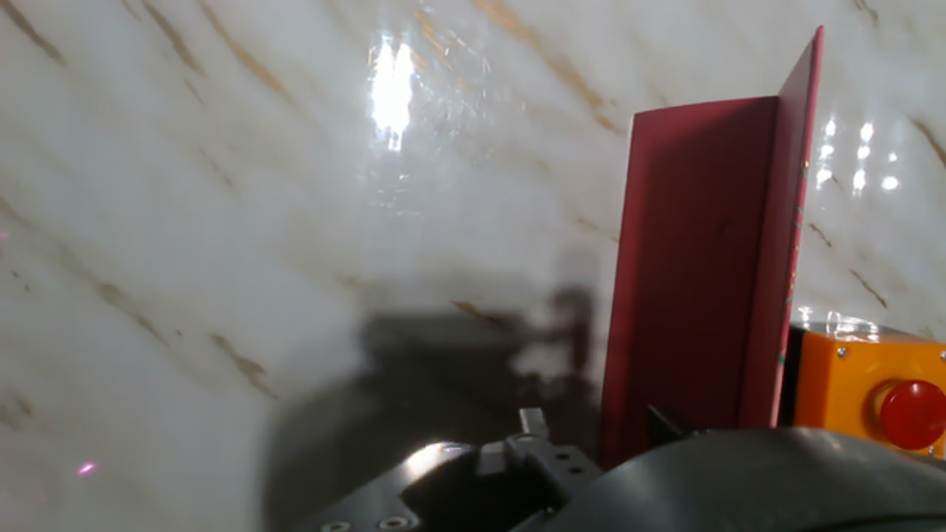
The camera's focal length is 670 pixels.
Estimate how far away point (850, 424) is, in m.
0.391
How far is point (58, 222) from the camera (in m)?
0.389
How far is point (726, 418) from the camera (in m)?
0.351
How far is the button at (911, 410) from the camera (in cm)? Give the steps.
Physical span ≈ 3.8 cm
Edges: (911, 380), (911, 448)
Span in pixels = 448 − 380 = 68 px
Distance = focal length × physical span / span in pixels = 670 × 3.8 / 68 = 37.4 cm
